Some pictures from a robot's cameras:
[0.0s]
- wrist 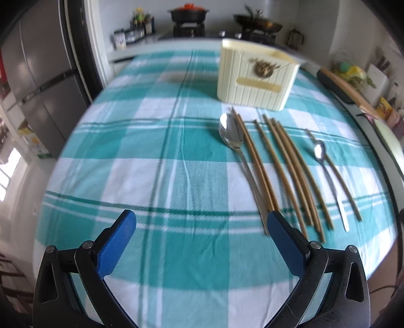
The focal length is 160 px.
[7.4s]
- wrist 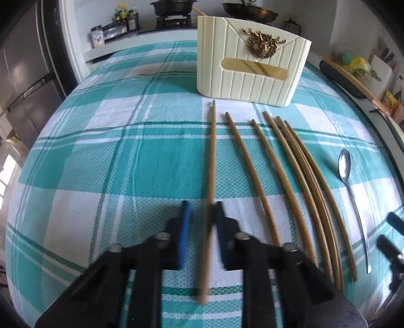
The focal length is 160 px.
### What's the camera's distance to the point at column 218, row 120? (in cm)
The range from the camera to the point at column 218, row 120 is 18.8 cm.

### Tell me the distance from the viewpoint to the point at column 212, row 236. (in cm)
The depth at the point at column 212, row 236 is 11.3 cm.

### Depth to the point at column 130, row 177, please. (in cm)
The depth at the point at column 130, row 177 is 14.1 cm.

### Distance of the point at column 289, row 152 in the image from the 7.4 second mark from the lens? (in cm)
The camera sees the point at column 289, row 152 in the image from the 7.4 second mark at a depth of 15.7 cm.

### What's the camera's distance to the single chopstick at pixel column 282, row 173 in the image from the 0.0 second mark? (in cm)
The camera sees the single chopstick at pixel column 282, row 173 in the image from the 0.0 second mark at a depth of 21.1 cm.

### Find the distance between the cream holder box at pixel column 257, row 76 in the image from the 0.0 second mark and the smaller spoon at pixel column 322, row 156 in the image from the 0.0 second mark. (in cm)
A string stretched from the cream holder box at pixel column 257, row 76 in the image from the 0.0 second mark to the smaller spoon at pixel column 322, row 156 in the image from the 0.0 second mark would measure 19.6 cm.

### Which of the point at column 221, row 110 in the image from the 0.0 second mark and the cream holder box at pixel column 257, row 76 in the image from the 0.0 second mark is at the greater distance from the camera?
Measured from the camera, the farther of the point at column 221, row 110 in the image from the 0.0 second mark and the cream holder box at pixel column 257, row 76 in the image from the 0.0 second mark is the point at column 221, row 110 in the image from the 0.0 second mark.

